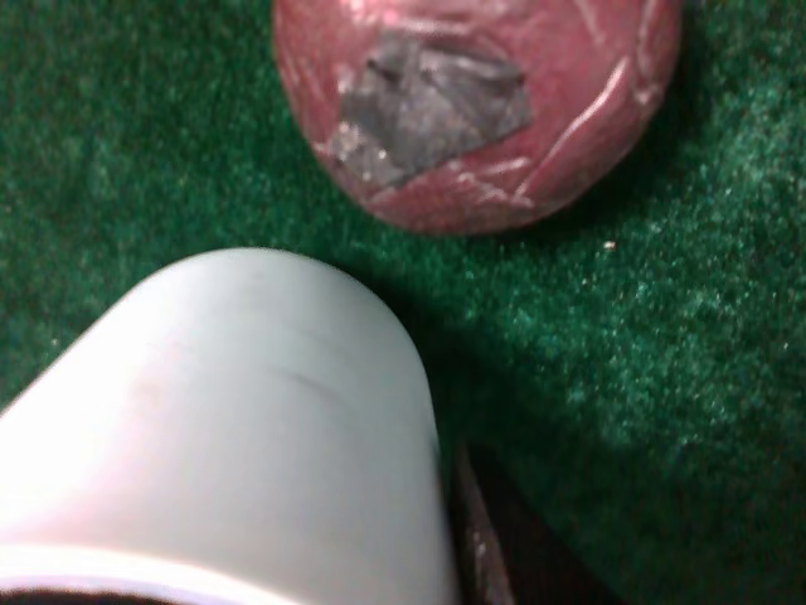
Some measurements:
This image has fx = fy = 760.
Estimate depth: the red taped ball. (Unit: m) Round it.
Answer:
0.10
